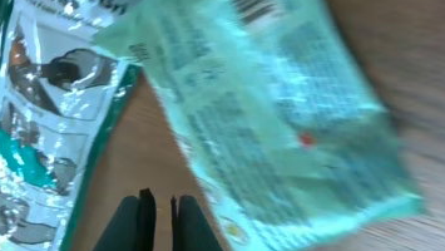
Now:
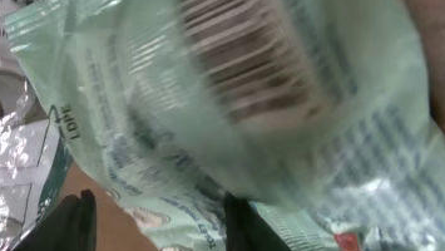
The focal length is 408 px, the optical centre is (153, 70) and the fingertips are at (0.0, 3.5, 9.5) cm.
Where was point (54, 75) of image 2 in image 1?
[134, 31]
